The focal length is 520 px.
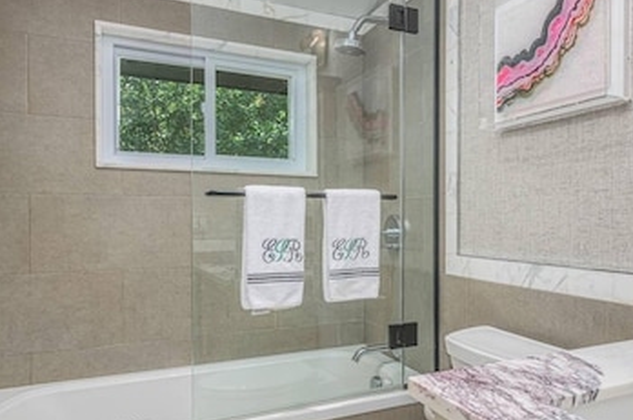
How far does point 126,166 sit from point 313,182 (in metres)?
1.03

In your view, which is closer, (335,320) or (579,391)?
(579,391)

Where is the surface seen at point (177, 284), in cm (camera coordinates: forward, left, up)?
(267, 64, -37)

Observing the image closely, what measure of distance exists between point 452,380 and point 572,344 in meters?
0.68

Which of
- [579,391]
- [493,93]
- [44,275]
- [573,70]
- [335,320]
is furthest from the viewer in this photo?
[44,275]

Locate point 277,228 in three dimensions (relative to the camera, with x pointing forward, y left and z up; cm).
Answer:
(195, 12, -7)

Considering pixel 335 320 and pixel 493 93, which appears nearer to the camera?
pixel 493 93

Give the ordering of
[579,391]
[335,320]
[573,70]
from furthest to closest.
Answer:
[335,320]
[573,70]
[579,391]

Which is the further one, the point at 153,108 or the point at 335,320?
the point at 153,108

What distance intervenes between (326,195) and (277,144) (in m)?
0.28

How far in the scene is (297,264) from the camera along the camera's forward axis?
1.97m

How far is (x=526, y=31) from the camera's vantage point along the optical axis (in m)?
1.57

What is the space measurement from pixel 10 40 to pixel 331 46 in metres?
1.39

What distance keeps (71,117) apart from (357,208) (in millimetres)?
1391

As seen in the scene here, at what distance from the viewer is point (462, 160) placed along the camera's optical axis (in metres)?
1.98

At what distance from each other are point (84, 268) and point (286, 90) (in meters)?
1.27

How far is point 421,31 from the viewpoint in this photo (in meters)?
2.19

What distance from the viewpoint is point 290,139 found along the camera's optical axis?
83.7 inches

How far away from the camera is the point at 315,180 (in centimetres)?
207

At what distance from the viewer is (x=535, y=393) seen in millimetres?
823

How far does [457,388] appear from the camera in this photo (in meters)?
0.87

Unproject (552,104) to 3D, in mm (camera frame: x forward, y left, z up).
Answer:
(1447, -705, 317)

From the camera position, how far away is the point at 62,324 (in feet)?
8.34
